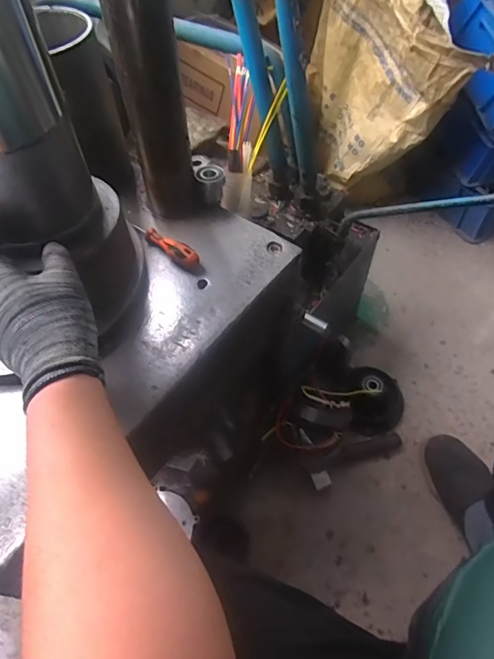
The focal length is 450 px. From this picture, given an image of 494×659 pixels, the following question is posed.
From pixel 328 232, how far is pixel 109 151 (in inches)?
13.54

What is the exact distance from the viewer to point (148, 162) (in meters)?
0.531

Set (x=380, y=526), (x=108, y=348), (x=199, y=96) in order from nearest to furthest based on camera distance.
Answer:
(x=108, y=348)
(x=380, y=526)
(x=199, y=96)

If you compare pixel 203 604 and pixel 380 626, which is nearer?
pixel 203 604

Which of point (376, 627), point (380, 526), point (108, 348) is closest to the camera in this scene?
point (108, 348)

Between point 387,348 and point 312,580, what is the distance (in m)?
0.499

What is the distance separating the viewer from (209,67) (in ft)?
3.286

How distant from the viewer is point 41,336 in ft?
1.135

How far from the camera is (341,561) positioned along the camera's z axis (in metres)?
0.766

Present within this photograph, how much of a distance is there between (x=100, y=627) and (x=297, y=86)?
59.0 centimetres

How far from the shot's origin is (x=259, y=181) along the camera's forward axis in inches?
31.15

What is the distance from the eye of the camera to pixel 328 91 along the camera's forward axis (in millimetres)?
1081

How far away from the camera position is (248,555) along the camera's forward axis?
29.49 inches

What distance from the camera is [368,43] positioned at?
97.1cm

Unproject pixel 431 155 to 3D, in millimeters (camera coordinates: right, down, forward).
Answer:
(518, -491, 1266)

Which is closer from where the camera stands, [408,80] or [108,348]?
[108,348]

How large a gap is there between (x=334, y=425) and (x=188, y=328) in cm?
41.1

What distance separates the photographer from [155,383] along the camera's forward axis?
17.77 inches

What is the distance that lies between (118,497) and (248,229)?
1.265 ft

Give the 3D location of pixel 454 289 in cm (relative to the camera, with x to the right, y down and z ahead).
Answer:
(51.9, -10.1, 112.7)

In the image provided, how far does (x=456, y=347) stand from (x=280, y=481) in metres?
0.510

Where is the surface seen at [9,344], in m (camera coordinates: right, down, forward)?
(-0.187, 0.012, 0.355)

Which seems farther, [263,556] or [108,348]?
[263,556]
